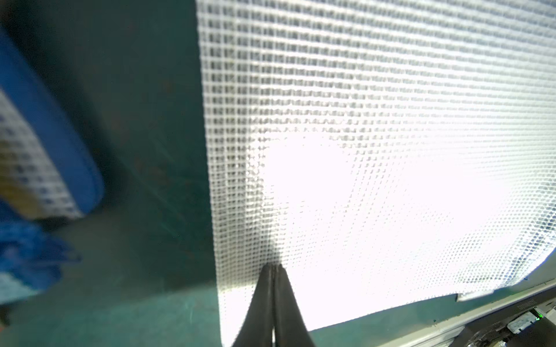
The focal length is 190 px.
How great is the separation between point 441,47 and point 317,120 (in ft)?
0.153

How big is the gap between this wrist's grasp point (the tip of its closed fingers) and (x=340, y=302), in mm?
55

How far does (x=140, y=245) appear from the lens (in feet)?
0.224

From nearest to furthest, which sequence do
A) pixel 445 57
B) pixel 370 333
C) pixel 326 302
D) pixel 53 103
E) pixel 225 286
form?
pixel 53 103 → pixel 445 57 → pixel 225 286 → pixel 326 302 → pixel 370 333

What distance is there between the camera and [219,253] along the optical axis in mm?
79

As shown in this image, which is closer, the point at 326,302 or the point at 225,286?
the point at 225,286

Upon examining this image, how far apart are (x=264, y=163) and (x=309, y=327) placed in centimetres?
11.8

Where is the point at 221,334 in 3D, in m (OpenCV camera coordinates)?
(-0.030, 0.085, 0.106)

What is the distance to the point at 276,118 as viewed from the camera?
0.198 feet

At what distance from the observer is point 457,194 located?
0.102 m

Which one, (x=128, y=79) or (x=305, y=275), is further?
(x=305, y=275)

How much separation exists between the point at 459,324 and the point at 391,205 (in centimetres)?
25.6

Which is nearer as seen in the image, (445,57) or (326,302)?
(445,57)

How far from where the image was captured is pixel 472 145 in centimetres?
8.8

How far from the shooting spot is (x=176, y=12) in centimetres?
4.4

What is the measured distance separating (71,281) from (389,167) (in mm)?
125

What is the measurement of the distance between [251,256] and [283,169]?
4.0 cm

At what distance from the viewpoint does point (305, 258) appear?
0.093 metres

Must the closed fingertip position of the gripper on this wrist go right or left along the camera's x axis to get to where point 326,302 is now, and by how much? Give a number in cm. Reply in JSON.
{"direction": "right", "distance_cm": 3.0}

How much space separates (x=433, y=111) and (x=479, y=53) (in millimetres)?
22

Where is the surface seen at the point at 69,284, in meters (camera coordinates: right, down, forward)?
(-0.072, 0.037, 0.067)

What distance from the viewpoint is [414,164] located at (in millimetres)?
84

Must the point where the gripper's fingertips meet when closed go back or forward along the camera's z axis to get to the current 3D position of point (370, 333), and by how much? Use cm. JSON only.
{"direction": "forward", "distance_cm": 7.2}

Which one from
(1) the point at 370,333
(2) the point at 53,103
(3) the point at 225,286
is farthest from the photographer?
(1) the point at 370,333

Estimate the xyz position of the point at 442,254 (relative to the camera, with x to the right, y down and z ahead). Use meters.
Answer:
(0.108, 0.052, 0.126)

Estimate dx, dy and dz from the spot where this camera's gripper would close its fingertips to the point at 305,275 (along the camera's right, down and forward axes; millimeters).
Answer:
(15, 0, 4)

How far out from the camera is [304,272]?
98mm
